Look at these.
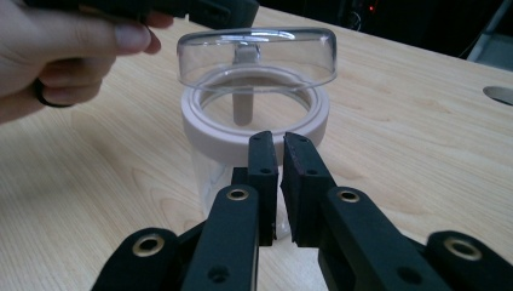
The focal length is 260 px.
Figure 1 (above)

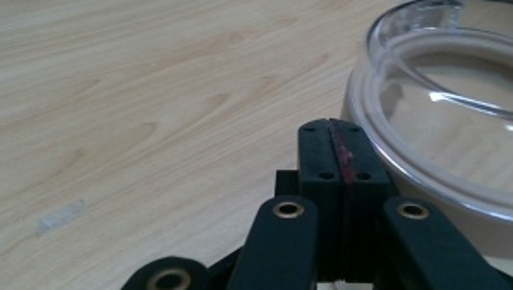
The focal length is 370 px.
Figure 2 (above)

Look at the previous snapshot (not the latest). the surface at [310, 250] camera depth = 17.4 cm
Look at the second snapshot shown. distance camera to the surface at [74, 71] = 27.5 cm
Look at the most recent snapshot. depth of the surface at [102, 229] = 18.8 cm
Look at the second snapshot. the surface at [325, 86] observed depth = 25.1 cm
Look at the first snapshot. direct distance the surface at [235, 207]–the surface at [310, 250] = 12.9 cm
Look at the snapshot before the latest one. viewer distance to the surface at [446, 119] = 28.6 cm
